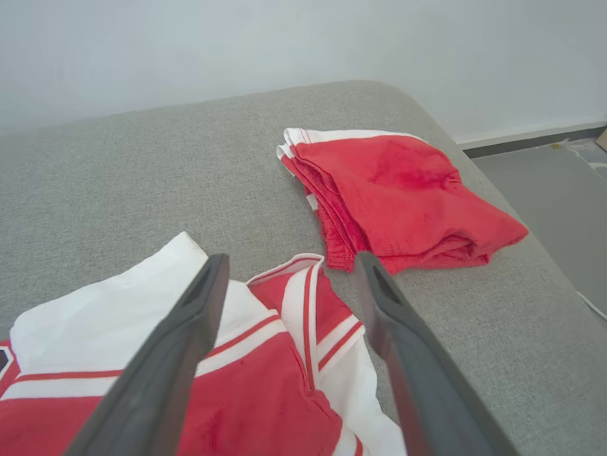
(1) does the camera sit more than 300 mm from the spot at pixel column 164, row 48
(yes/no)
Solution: Yes
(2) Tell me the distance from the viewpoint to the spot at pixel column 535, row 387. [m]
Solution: 0.203 m
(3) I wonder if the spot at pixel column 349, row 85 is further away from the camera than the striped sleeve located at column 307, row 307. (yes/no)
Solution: Yes
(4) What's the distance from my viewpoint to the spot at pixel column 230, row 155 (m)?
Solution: 0.320 m
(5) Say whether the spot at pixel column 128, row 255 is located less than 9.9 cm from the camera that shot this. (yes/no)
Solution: No
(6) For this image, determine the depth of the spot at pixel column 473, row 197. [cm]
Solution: 26.8 cm
